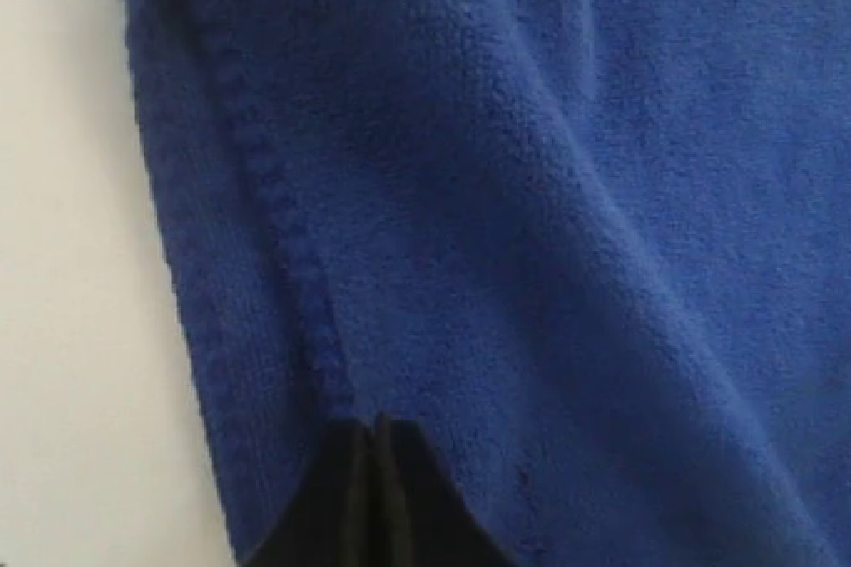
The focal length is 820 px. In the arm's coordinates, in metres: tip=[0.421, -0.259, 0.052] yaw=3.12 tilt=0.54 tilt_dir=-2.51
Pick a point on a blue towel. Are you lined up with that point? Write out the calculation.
Blue towel: pixel (524, 174)
Spot straight below the gripper: (355, 472)
Error right in the image ≈ 0.022 m
Error up in the image ≈ 0.044 m
Image right, in the arm's axes = (cos(yaw), sin(yaw)) = (cos(3.12), sin(3.12)) = (-1.000, 0.022)
Image up, in the arm's axes = (-sin(yaw), cos(yaw)) = (-0.022, -1.000)
Move = error right × image right + error up × image up = 0.022 × (-1.000, 0.022) + 0.044 × (-0.022, -1.000) = (-0.023, -0.044) m
New position = tip + move = (0.421, -0.259) + (-0.023, -0.044) = (0.398, -0.303) m
Length of the move = √((-0.023)² + (-0.044)²) = 0.050 m
Lined up (within 0.02 m)? 0.050 ≥ 0.02, so no
